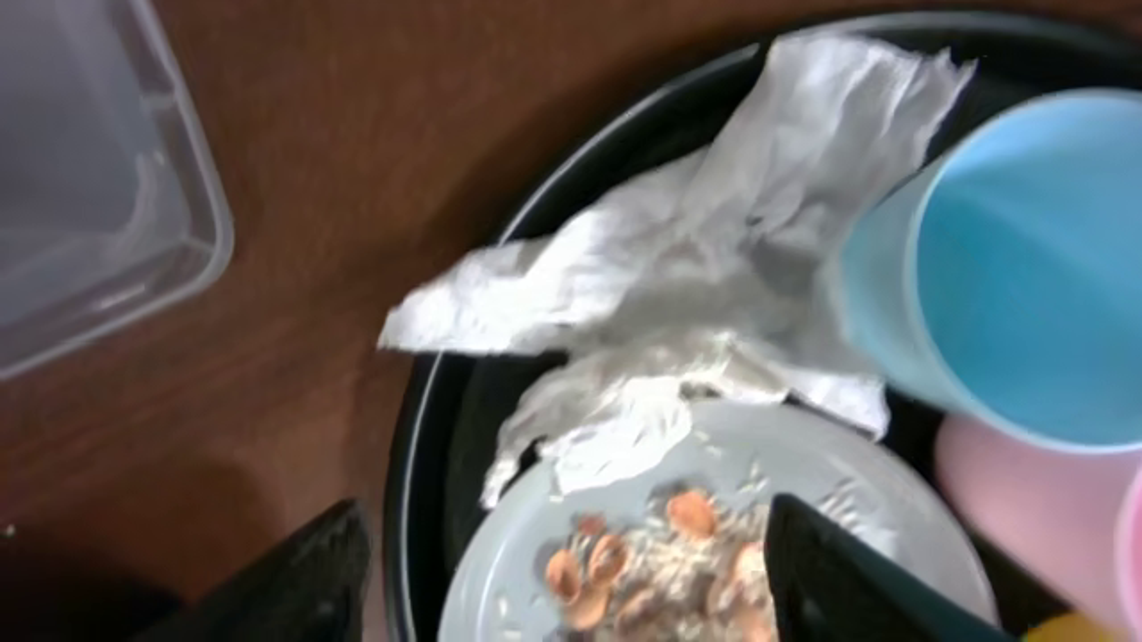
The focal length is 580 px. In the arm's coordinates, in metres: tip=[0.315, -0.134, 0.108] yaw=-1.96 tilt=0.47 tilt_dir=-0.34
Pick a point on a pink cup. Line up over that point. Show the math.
Pink cup: at (1053, 502)
Where the gripper would land: (577, 432)
Offset right in the image ≈ 0.121 m
Offset up in the image ≈ -0.010 m
Image right, in the arm's axes = (cos(yaw), sin(yaw)) = (cos(-1.96), sin(-1.96)) = (-0.379, -0.925)
Image up, in the arm's axes = (-sin(yaw), cos(yaw)) = (0.925, -0.379)
Move = offset right × image right + offset up × image up = 0.121 × (-0.379, -0.925) + (-0.010) × (0.925, -0.379) = (-0.055, -0.108) m
Target = tip + move = (0.315, -0.134) + (-0.055, -0.108) = (0.260, -0.242) m
Distance to move = √((-0.055)² + (-0.108)²) = 0.121 m
Already lined up (within 0.02 m)? 0.121 ≥ 0.02, so no
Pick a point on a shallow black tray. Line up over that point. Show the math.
Shallow black tray: at (1041, 56)
Where the gripper would land: (577, 432)
Offset right in the image ≈ 0.156 m
Offset up in the image ≈ 0.128 m
Image right, in the arm's axes = (cos(yaw), sin(yaw)) = (cos(-1.96), sin(-1.96)) = (-0.379, -0.925)
Image up, in the arm's axes = (-sin(yaw), cos(yaw)) = (0.925, -0.379)
Move = offset right × image right + offset up × image up = 0.156 × (-0.379, -0.925) + 0.128 × (0.925, -0.379) = (0.059, -0.193) m
Target = tip + move = (0.315, -0.134) + (0.059, -0.193) = (0.374, -0.327) m
Distance to move = √(0.059² + (-0.193)²) = 0.202 m
Already lined up (within 0.02 m)? 0.202 ≥ 0.02, so no
